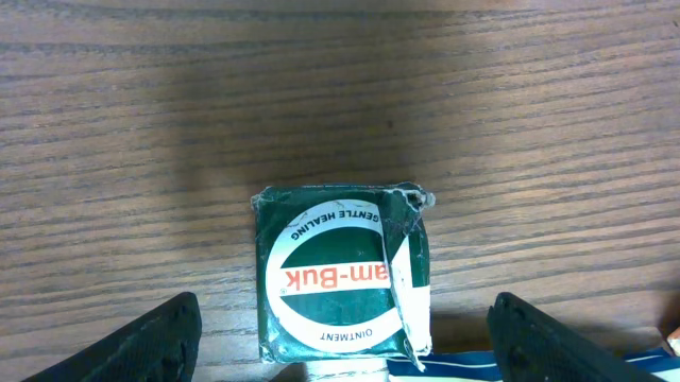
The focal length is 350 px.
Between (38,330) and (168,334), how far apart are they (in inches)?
3.83

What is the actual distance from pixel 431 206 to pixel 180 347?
0.104m

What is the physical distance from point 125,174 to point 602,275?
0.210 meters

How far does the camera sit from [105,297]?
5.39 inches

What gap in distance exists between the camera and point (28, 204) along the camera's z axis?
0.434 ft

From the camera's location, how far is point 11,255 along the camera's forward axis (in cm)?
13.3

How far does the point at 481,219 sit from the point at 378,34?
8.9 centimetres

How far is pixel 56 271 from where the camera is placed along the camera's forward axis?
135mm

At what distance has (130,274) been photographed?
0.450 ft

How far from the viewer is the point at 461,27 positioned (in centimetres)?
14.3

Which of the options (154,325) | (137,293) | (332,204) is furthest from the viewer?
(137,293)

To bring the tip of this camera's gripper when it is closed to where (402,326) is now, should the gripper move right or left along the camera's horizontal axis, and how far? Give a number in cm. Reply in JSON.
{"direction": "right", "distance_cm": 2.2}

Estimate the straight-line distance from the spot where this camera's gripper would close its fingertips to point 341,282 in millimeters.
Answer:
24

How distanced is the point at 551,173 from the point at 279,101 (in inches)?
4.77

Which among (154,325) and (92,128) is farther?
(92,128)

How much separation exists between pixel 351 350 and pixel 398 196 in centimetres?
5.7

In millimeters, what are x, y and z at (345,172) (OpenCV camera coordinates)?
(1, -8, 142)

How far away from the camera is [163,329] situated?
8.0 cm

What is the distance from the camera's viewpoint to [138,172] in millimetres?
135

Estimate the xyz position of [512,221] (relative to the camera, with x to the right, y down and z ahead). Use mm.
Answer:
(74, 13, 150)

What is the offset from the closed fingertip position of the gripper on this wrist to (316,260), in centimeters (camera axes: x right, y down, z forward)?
(-0.8, -1.0, 2.3)

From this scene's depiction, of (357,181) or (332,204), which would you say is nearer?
(332,204)

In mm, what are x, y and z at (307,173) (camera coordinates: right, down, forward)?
(-14, -7, 141)

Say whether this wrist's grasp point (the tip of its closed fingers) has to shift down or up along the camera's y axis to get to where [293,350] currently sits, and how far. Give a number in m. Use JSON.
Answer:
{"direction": "down", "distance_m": 0.022}

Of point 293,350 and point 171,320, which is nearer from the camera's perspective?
point 171,320

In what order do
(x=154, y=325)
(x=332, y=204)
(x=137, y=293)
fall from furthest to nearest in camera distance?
(x=137, y=293)
(x=332, y=204)
(x=154, y=325)

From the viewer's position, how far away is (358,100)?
0.463 feet
